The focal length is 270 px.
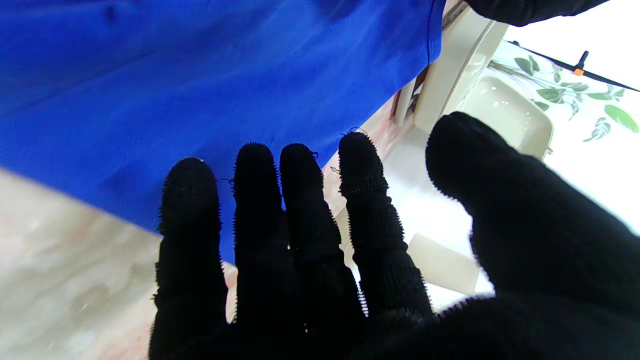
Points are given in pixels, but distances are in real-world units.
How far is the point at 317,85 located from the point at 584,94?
1.053m

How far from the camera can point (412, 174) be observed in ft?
1.920

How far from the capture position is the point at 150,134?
130mm

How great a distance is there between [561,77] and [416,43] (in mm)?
962

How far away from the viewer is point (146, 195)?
0.148 meters

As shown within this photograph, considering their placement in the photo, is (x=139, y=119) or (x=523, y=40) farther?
(x=523, y=40)

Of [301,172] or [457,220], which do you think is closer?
[301,172]

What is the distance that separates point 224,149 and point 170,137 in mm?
40

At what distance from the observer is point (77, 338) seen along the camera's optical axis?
6.38 inches

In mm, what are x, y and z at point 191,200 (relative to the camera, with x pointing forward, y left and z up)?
(92, 44, -7)

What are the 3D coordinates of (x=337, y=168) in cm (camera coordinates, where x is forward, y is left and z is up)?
(38.0, -2.2, 1.5)

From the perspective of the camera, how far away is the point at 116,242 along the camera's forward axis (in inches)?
5.85

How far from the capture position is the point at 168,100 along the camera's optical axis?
0.128 meters

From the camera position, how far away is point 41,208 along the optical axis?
0.109m

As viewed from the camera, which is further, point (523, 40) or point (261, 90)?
point (523, 40)

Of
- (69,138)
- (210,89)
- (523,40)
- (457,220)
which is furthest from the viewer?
(523,40)

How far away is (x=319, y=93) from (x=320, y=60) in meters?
0.032

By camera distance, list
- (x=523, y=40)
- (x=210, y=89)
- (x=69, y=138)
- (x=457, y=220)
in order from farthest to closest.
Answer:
(x=523, y=40) → (x=457, y=220) → (x=210, y=89) → (x=69, y=138)

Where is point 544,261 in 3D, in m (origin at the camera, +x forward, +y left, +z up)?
(0.054, -0.044, -0.016)

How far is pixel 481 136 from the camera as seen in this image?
0.072 meters

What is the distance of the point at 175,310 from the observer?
3.19 inches

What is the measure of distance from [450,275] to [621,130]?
0.739 metres

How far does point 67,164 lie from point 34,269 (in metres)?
0.054
